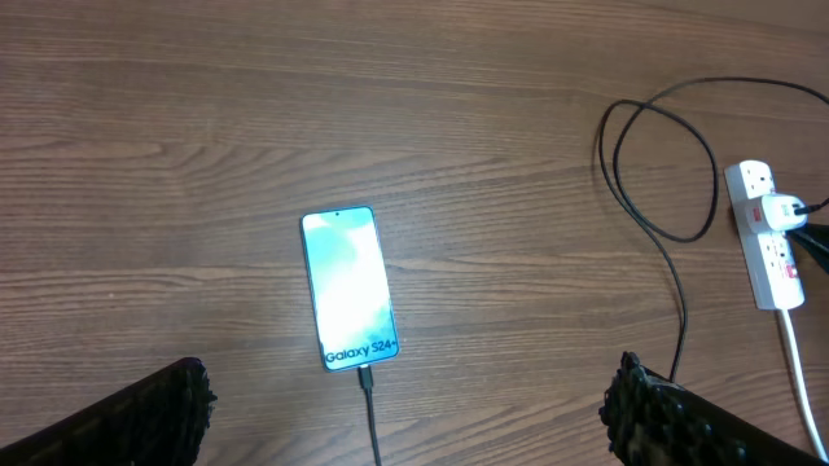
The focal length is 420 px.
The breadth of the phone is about 7 cm.
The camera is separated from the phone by 43 cm.
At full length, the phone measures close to 16 cm.
